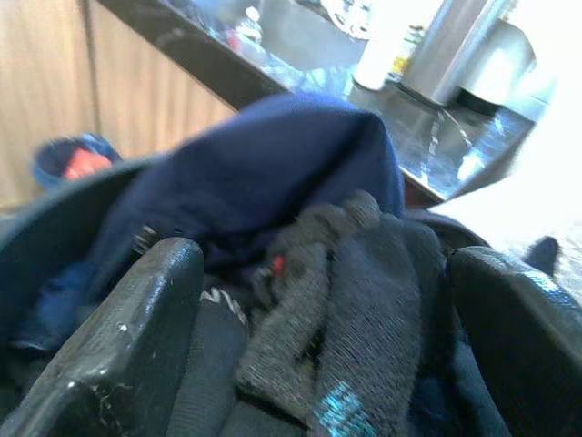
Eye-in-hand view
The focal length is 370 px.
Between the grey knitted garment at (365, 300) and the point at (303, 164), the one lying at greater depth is the point at (303, 164).
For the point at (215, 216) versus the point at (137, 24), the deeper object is the point at (137, 24).
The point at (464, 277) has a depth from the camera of 0.092 metres.
